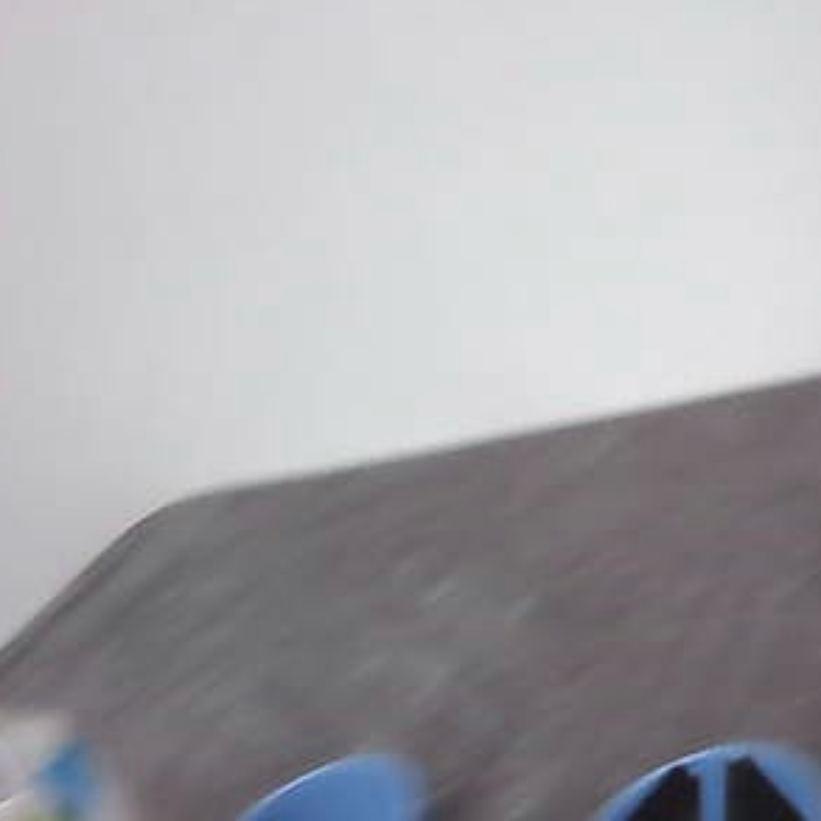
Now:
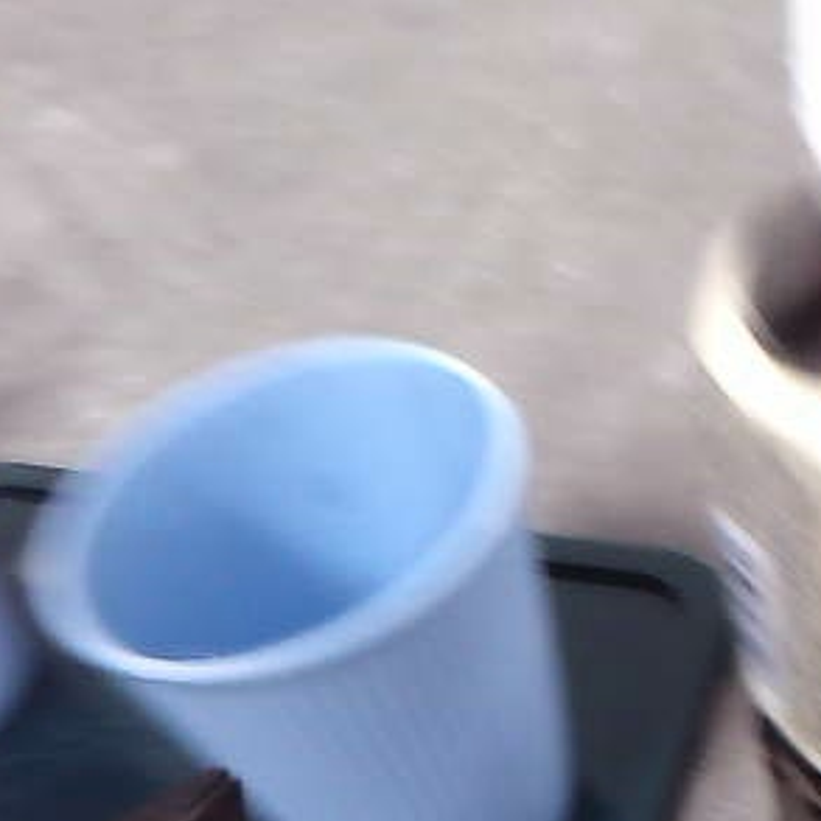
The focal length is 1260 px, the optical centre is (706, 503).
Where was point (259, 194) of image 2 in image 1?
[593, 627]
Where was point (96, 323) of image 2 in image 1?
[499, 743]
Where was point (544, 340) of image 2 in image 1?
[819, 709]
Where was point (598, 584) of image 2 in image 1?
out of view
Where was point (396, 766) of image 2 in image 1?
out of view
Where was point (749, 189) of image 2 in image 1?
out of view
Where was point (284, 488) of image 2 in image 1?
out of view
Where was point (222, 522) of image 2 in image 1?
out of view
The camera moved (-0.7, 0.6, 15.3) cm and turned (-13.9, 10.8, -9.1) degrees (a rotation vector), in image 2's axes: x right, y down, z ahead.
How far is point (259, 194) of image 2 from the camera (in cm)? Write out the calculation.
Same point in image 1: (593, 627)
Lens distortion: small
With the camera's turn undone = (593, 627) rotated by (13.9, -10.8, 9.1) degrees = (350, 279)
Shift in x = 350 - 259 = 91 px
Pixels from centre = 350 - 706 = -356 px
Depth = (focal length · move right - pixels from centre · move ahead) / shift = (1260 · (-0.7) - (-356) · 15.3) / 91 = (-882 - (-5446.8)) / 91 = 4564.8 / 91 = 50.2 cm
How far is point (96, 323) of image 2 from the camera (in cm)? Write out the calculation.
Same point in image 1: (499, 743)
Lens distortion: small
With the camera's turn undone = (499, 743) rotated by (13.9, -10.8, 9.1) degrees = (236, 383)
Shift in x = 236 - 96 = 140 px
Pixels from centre = 236 - 706 = -470 px
Depth = (focal length · move right - pixels from centre · move ahead) / shift = (1260 · (-0.7) - (-470) · 15.3) / 140 = (-882 - (-7191)) / 140 = 6309 / 140 = 45.1 cm
